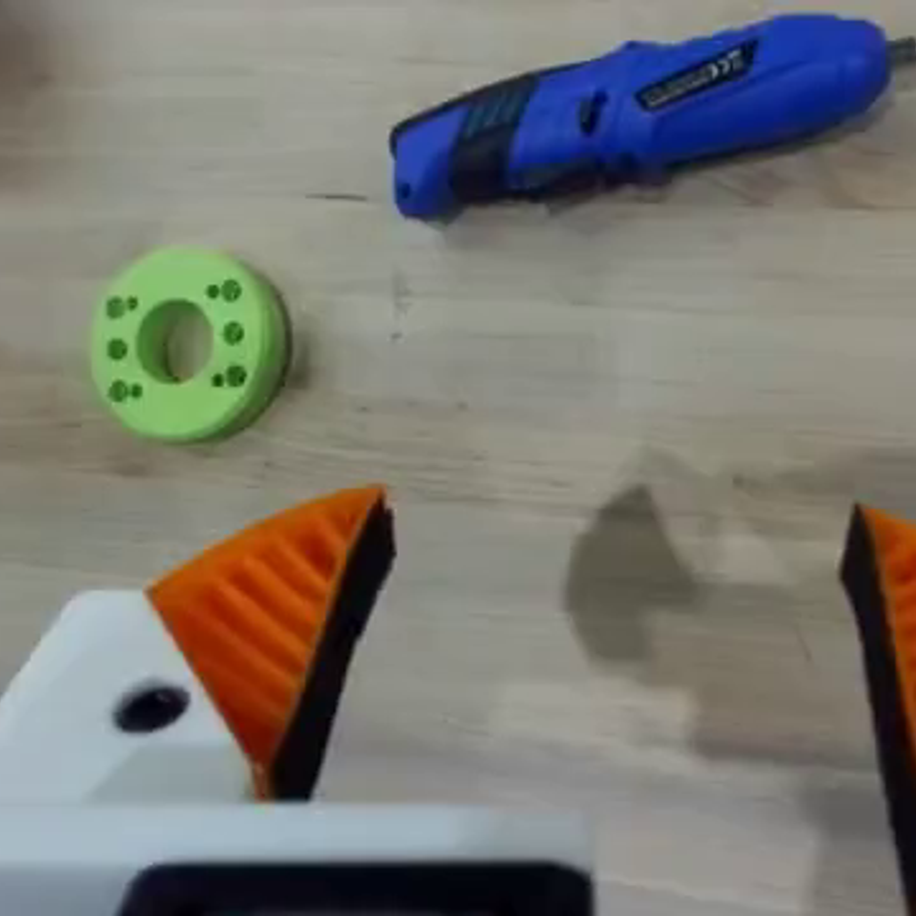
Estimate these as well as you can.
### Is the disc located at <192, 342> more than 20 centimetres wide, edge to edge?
No.

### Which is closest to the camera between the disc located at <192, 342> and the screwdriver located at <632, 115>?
screwdriver

